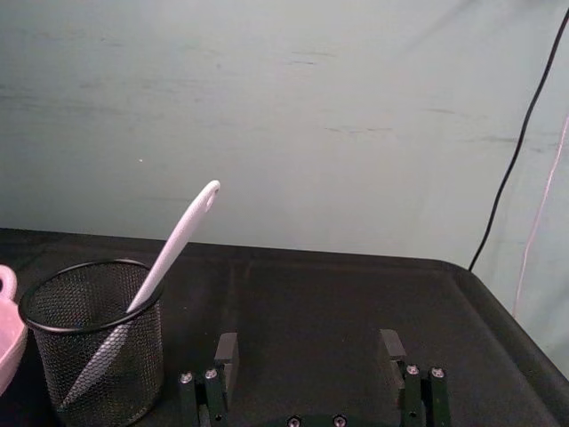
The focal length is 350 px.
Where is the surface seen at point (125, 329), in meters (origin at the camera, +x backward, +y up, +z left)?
(-0.230, -0.076, 0.104)

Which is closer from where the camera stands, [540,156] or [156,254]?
[156,254]

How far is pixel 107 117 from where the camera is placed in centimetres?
76.2

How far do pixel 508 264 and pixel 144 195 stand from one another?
92.9 centimetres

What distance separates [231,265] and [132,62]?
1.685 feet

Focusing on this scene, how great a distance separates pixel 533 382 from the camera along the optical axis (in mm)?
333

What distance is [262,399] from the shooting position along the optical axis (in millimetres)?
299

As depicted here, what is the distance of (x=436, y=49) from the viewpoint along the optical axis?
69.8 cm

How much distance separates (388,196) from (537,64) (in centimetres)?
39.5

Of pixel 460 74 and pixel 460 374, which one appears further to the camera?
pixel 460 74

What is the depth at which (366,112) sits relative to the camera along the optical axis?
750 millimetres

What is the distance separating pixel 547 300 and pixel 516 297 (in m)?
0.09

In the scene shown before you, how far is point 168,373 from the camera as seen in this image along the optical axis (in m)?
0.32

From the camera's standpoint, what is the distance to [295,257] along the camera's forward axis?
1.651ft

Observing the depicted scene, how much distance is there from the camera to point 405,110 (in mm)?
746

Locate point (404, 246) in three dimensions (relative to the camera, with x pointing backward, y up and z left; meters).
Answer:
(-0.876, -0.082, -0.303)

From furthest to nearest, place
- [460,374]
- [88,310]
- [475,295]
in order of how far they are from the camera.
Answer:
1. [475,295]
2. [460,374]
3. [88,310]

